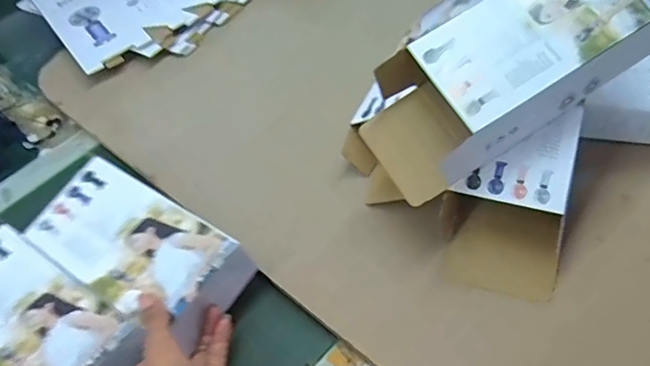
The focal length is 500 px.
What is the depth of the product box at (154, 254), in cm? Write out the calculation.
Opposite edges: (67, 184), (227, 310)
Actual size ~ 18.1 cm
Apparent size = sqrt((227 - 67)**2 + (310 - 184)**2) = 204 px
Depth = focal length * actual size / apparent size = 500 * 18.1 / 204 = 44.4 cm
